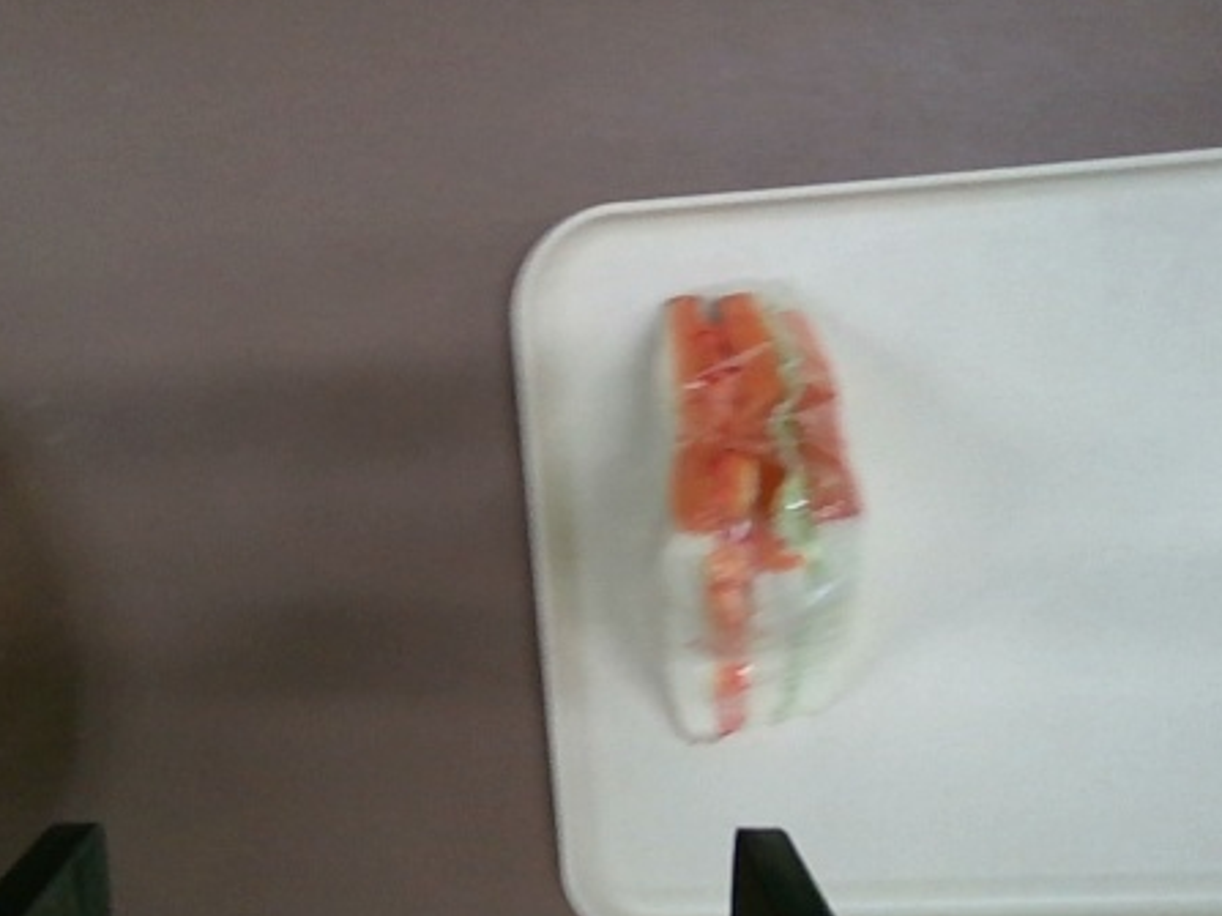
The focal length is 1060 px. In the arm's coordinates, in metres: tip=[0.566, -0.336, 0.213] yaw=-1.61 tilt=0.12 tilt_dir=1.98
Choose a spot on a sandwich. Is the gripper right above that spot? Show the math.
Sandwich: pixel (755, 518)
Going straight down, the gripper lands at: (532, 525)
Error right in the picture ≈ 0.072 m
Error up in the picture ≈ 0.008 m
Picture right, in the arm's axes = (cos(yaw), sin(yaw)) = (cos(-1.61), sin(-1.61)) = (-0.039, -0.999)
Picture up, in the arm's axes = (-sin(yaw), cos(yaw)) = (0.999, -0.039)
Move = error right × picture right + error up × picture up = 0.072 × (-0.039, -0.999) + 0.008 × (0.999, -0.039) = (0.005, -0.072) m
Goal = tip + move = (0.566, -0.336) + (0.005, -0.072) = (0.571, -0.408) m
Length of the move = √(0.005² + (-0.072)²) = 0.072 m
Lined up (within 0.02 m)? 0.072 ≥ 0.02, so no
